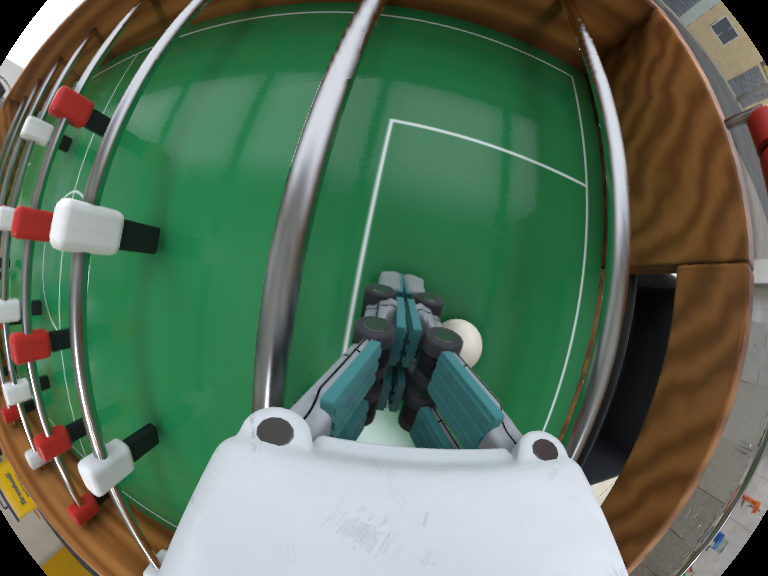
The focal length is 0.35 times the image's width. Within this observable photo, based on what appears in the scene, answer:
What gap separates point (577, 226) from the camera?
17.8 cm

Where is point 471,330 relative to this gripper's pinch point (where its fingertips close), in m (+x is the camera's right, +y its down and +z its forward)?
(0.045, 0.005, 0.001)

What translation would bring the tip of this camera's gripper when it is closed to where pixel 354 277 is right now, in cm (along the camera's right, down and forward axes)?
(-2.5, -2.6, 2.5)

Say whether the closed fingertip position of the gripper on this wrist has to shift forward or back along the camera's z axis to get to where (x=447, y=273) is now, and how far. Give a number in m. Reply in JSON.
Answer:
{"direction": "forward", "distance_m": 0.027}

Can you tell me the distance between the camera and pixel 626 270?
0.298ft

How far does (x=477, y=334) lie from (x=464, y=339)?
1.2 cm

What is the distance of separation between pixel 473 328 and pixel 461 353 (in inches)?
0.72

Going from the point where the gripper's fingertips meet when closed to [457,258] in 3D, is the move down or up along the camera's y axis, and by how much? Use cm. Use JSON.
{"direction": "up", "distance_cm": 4.0}

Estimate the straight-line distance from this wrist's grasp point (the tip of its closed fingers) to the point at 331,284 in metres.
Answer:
0.052

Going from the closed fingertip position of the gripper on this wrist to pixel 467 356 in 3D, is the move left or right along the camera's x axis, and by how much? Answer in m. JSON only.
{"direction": "right", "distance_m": 0.041}

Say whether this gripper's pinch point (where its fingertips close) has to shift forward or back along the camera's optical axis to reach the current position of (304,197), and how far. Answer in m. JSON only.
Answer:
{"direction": "back", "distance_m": 0.062}

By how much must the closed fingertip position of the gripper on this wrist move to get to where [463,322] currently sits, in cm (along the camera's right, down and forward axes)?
(4.1, 0.1, 0.6)

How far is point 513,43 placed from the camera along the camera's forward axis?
0.173 metres

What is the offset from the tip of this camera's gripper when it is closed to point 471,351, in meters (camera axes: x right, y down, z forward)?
(0.044, 0.016, -0.004)

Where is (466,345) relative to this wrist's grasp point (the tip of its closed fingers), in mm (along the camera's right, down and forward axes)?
(40, 13, -4)

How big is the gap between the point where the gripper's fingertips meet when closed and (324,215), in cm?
8.5

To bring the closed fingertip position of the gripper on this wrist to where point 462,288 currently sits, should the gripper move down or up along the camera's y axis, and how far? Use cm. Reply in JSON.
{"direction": "up", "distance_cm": 1.9}

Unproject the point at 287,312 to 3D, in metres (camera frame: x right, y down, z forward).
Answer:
(-0.033, 0.008, 0.088)

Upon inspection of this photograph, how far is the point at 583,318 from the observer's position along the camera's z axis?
7.10 inches

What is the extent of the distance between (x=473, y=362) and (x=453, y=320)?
28 mm
